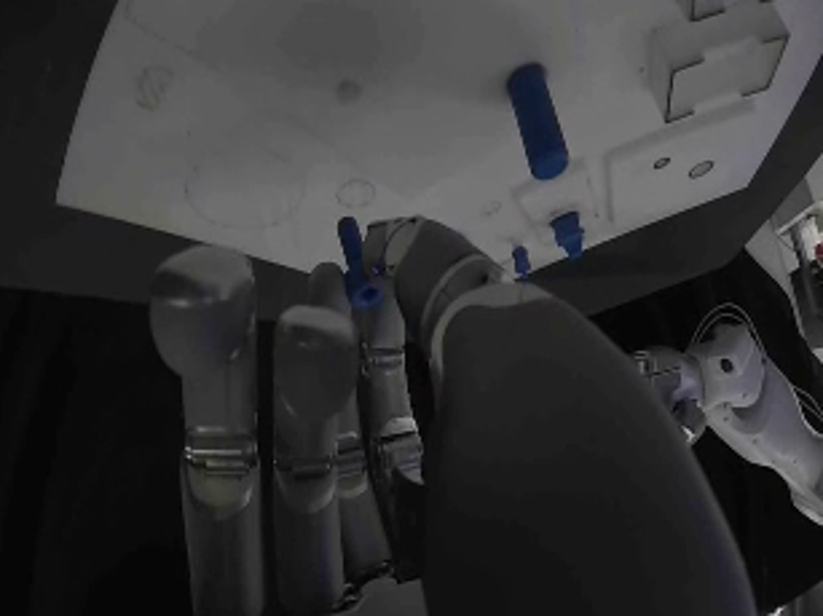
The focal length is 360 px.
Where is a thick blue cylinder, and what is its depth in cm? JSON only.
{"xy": [529, 95], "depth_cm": 12.7}
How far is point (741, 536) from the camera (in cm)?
113.5
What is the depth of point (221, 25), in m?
0.074
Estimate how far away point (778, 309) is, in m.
1.134
